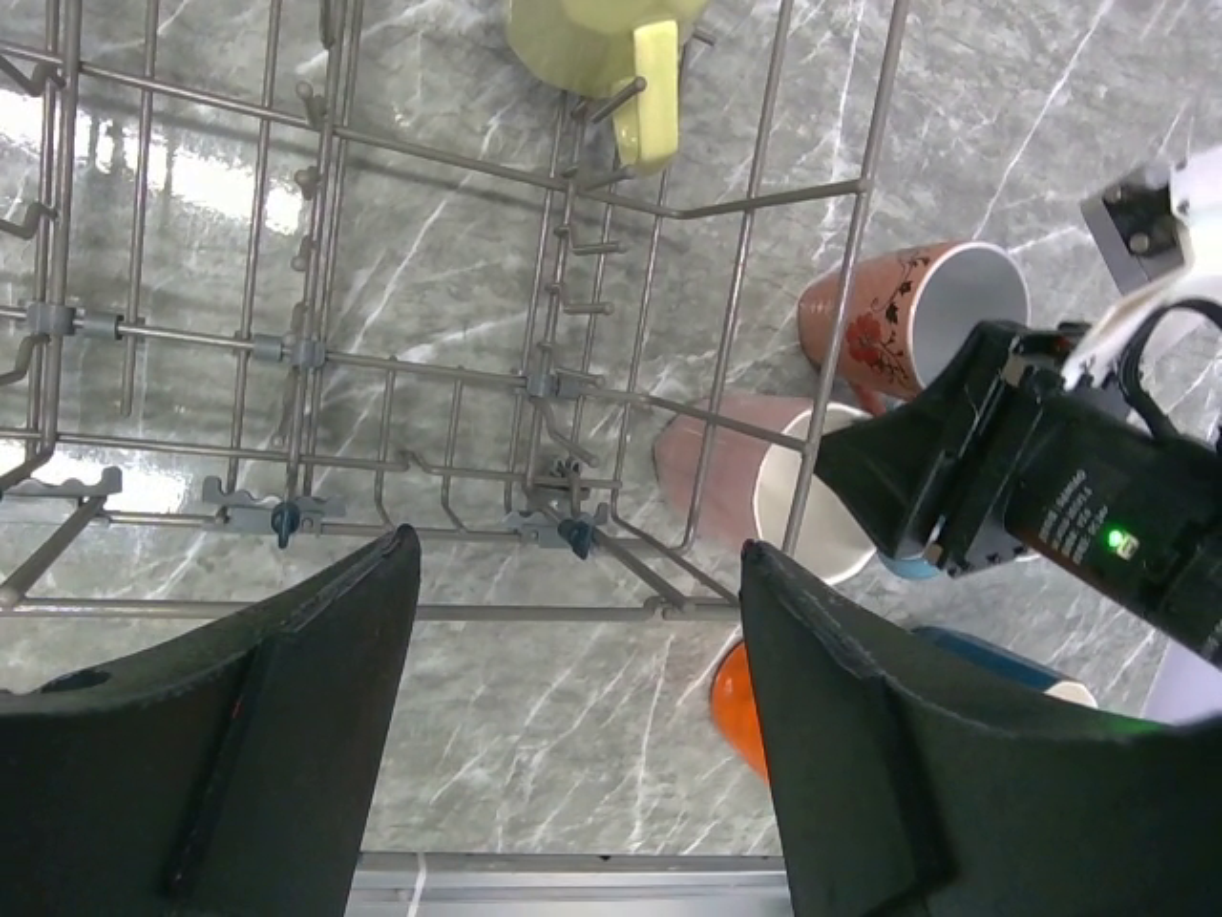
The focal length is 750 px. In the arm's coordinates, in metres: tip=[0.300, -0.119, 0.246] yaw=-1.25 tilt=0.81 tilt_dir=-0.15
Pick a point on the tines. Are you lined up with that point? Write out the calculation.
Tines: pixel (617, 98)
Spot straight below the gripper: (389, 418)
Gap right in the image ~ 0.067 m
Gap up in the image ~ 0.124 m
Image right, in the arm's axes = (cos(yaw), sin(yaw)) = (cos(-1.25), sin(-1.25)) = (0.315, -0.949)
Image up, in the arm's axes = (-sin(yaw), cos(yaw)) = (0.949, 0.315)
Move = gap right * image right + gap up * image up = 0.067 * (0.315, -0.949) + 0.124 * (0.949, 0.315) = (0.139, -0.025) m
New position = tip + move = (0.300, -0.119) + (0.139, -0.025) = (0.439, -0.144) m
Length of the move = sqrt(0.139**2 + (-0.025)**2) = 0.141 m
Lined up (within 0.02 m)? 0.141 >= 0.02, so no
